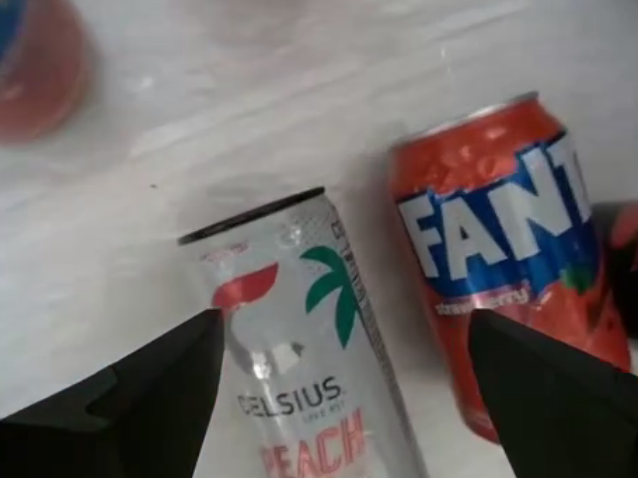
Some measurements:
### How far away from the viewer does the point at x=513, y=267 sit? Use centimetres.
14.4 centimetres

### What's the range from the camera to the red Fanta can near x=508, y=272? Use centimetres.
14.5 centimetres

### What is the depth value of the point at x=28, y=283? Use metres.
0.172 metres

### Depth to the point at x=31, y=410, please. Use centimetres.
5.8 centimetres

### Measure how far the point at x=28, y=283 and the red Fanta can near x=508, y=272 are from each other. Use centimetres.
17.5 centimetres

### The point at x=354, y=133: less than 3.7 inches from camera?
no

